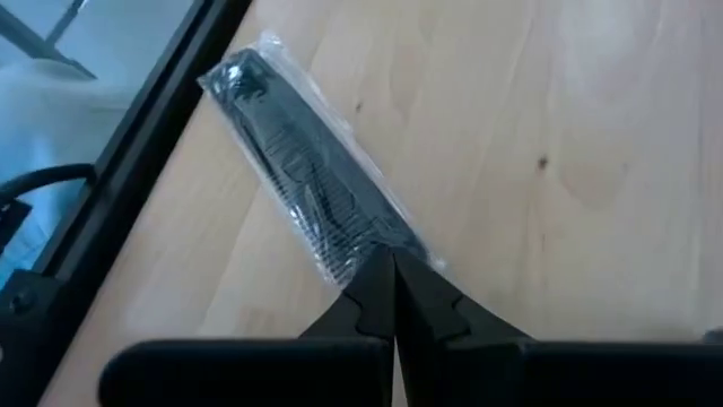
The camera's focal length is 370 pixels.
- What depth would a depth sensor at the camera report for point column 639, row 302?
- Relative to the camera, point column 639, row 302 sits at a depth of 103 millimeters.
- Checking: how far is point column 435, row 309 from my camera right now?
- The depth of point column 435, row 309 is 69 millimeters.
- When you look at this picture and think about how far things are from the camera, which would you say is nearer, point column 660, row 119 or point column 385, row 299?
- Of the two, point column 660, row 119 and point column 385, row 299, the one nearest the camera is point column 385, row 299.
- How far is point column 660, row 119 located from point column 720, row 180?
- In the real scene, point column 660, row 119 and point column 720, row 180 are separated by 25 millimeters, point to point.
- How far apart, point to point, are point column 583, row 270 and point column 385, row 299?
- A string stretched from point column 583, row 270 to point column 385, row 299 would measure 71 millimeters.
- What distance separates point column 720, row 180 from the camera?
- From the lens, point column 720, row 180 is about 111 millimeters away.
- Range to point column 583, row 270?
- Measured from the camera, point column 583, row 270 is 109 millimeters away.
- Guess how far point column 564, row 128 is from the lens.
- The depth of point column 564, row 128 is 127 millimeters.
